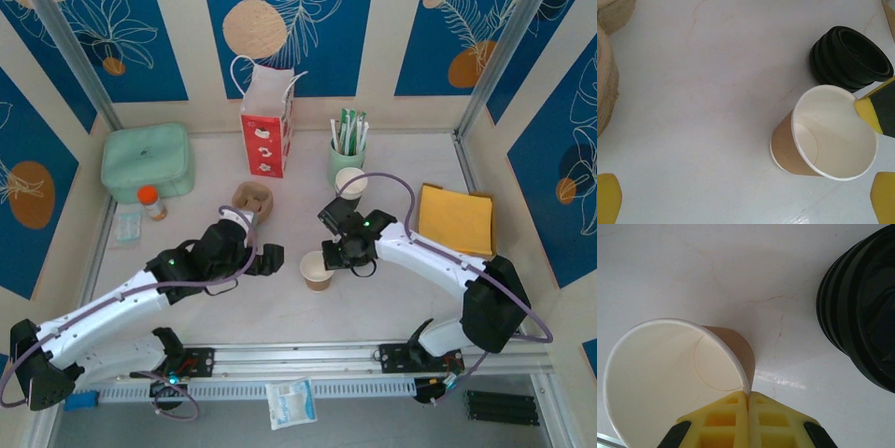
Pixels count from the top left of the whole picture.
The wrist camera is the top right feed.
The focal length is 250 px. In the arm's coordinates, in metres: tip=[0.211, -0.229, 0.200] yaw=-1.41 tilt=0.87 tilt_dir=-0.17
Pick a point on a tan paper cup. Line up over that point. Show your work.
Tan paper cup: pixel (824, 140)
Going straight down, the gripper lands at: (679, 186)
Gap right in the picture: about 0.157 m
Gap up in the picture: about 0.049 m
Picture right, in the arm's axes = (cos(yaw), sin(yaw)) = (cos(-1.41), sin(-1.41)) = (0.160, -0.987)
Picture up, in the arm's axes = (-sin(yaw), cos(yaw)) = (0.987, 0.160)
Move = gap right * picture right + gap up * picture up = 0.157 * (0.160, -0.987) + 0.049 * (0.987, 0.160) = (0.073, -0.147) m
Target = tip + move = (0.211, -0.229) + (0.073, -0.147) = (0.284, -0.376) m
Length of the move = sqrt(0.073^2 + (-0.147)^2) = 0.164 m
Already lined up (within 0.02 m)? 0.164 >= 0.02, so no
